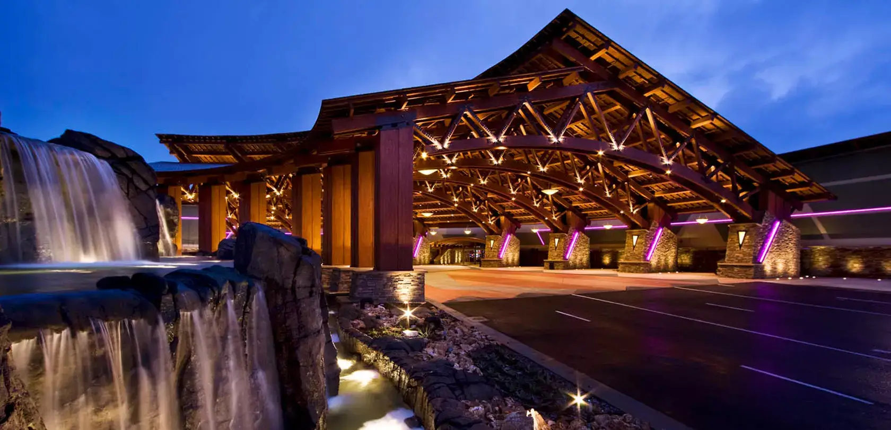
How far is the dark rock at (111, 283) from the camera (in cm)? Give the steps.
Edges: (95, 282), (131, 282)
Physical span ≈ 31.4 cm
Apparent span = 131 - 95 = 36 px
Focal length ≈ 420 px
Distance from the camera = focal length · physical span / apparent span = 420 · 31.4 / 36 = 366.3 cm
